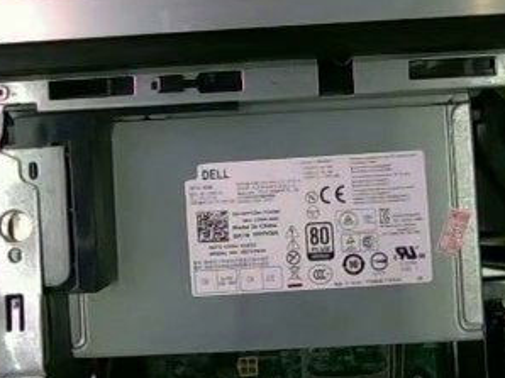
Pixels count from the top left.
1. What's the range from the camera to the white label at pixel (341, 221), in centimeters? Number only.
21.5
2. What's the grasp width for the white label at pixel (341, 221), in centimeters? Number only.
4.2
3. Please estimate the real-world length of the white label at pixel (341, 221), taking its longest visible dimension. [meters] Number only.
0.077
